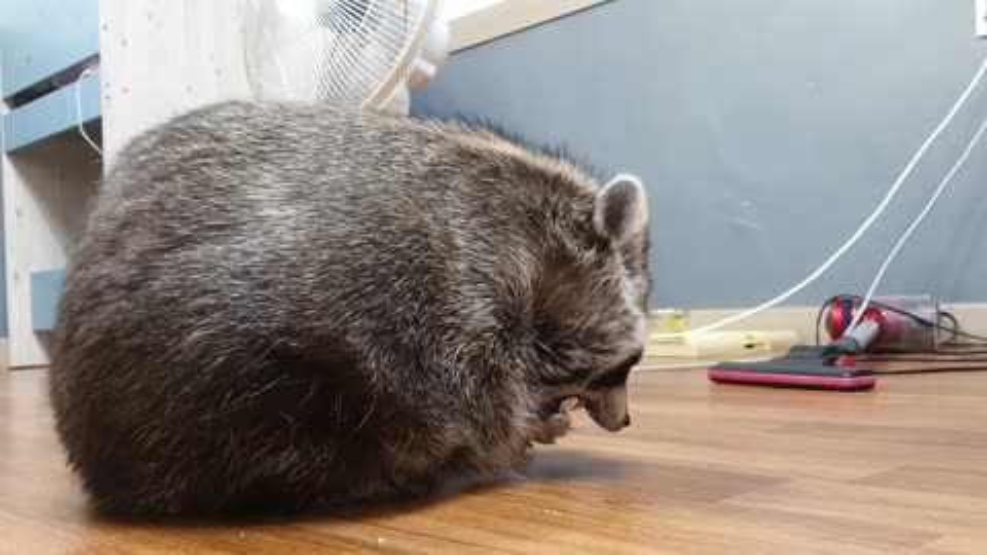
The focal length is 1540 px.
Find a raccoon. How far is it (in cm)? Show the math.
Pixel: (338, 311)
Opposite edges: (54, 348), (646, 266)
Span in the image = √((646 - 54)² + (348 - 266)²) = 598 px
True span ≈ 48.0 cm
Depth = focal length × true span / span in the image = 1540 × 48.0 / 598 = 123.6 cm
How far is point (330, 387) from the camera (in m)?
1.195
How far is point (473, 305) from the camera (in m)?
1.259
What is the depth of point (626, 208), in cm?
139.9
